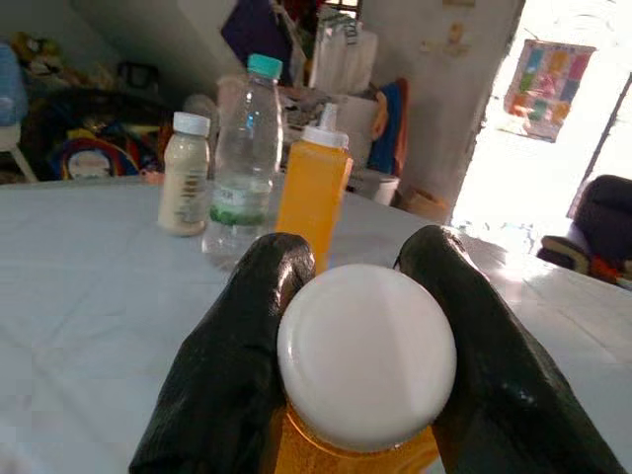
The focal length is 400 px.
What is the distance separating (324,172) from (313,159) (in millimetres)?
13

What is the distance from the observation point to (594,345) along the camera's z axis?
0.447m

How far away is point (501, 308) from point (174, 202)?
409mm

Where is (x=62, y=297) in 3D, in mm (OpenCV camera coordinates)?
(-192, 51, 305)

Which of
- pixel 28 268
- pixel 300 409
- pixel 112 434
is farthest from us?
pixel 28 268

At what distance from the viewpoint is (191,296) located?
13.70 inches

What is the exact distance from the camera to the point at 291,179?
0.327 m

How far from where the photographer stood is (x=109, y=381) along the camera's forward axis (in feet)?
0.794

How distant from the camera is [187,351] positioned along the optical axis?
6.0 centimetres

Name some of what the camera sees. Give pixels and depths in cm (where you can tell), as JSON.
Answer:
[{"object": "clear water bottle", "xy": [240, 163]}, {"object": "white cap", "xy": [365, 354], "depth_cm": 6.1}, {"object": "cream bottle", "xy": [187, 174], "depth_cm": 42.5}, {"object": "orange squeeze bottle", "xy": [311, 187], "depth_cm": 32.0}]

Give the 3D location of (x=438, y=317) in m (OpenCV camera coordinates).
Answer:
(0.021, 0.014, 0.066)

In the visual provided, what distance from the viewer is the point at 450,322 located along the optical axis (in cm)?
6.7

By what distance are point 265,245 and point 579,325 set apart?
534 millimetres

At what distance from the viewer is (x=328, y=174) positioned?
0.312 metres

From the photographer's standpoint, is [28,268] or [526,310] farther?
[526,310]

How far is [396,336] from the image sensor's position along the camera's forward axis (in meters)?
0.063

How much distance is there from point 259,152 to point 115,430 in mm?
239

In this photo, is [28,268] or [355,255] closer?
[28,268]
